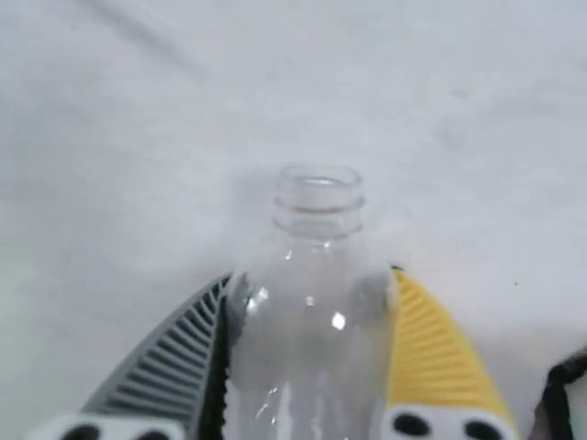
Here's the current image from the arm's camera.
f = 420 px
larger camera distance the spot at (66, 273) or the spot at (352, 23): the spot at (66, 273)
the spot at (270, 364) depth estimate: 11.3 centimeters
depth of the spot at (509, 373): 13.1 centimeters
estimated depth of the spot at (3, 128): 12.1 centimeters
